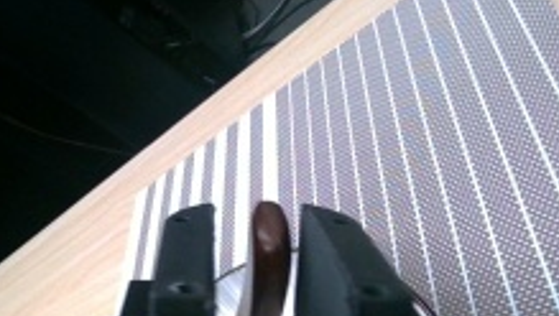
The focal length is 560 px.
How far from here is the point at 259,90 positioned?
1.286 feet

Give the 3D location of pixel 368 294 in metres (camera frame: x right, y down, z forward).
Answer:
(0.012, 0.019, 0.076)

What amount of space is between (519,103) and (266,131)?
157 mm

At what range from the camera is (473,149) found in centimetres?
23.9

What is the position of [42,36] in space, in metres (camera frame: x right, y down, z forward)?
(-0.630, -0.324, 1.430)

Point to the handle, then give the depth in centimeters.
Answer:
(271,273), 9.1 centimeters

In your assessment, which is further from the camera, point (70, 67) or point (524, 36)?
point (70, 67)

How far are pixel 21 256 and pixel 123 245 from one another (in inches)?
9.20

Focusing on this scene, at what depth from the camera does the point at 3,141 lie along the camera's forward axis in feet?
4.67

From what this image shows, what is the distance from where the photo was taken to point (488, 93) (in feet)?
0.82

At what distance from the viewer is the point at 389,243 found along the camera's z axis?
0.24 m

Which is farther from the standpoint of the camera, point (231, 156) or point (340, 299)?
point (231, 156)

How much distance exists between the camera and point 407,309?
7.6cm

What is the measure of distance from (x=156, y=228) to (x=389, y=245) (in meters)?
0.20

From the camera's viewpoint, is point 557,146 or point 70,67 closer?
point 557,146

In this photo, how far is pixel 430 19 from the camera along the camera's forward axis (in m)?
0.30

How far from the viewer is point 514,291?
0.19 metres

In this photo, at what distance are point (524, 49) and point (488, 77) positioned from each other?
0.055 feet
